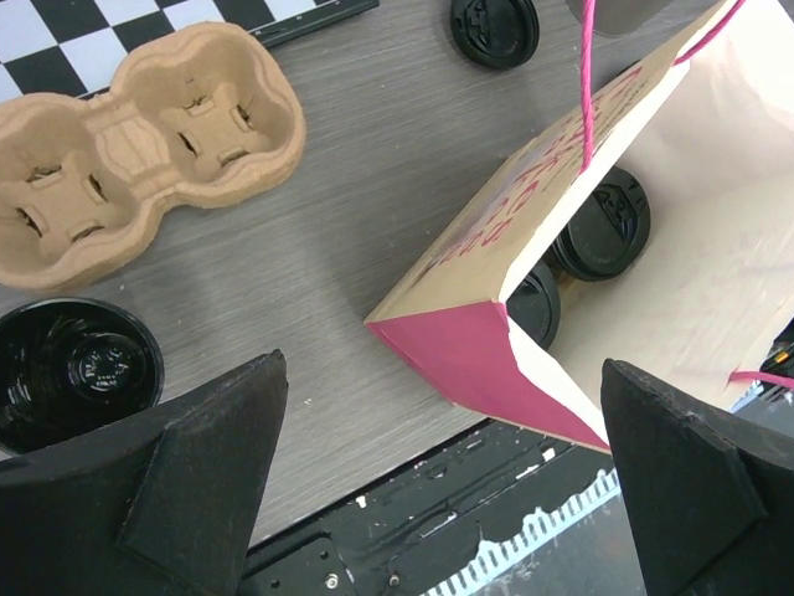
Euclidean distance to the black lid seen at x=493, y=24 from fingertips: 44.4cm
tool tip to the paper bag seen at x=731, y=124: 26.6cm
the black cup seen at x=62, y=375 left/right of gripper: left
left or right from the fingertips to the brown pulp cup tray seen at x=58, y=173: left
forward gap from the fingertips along the approach axis to the black cup seen at x=62, y=375: 10.0cm
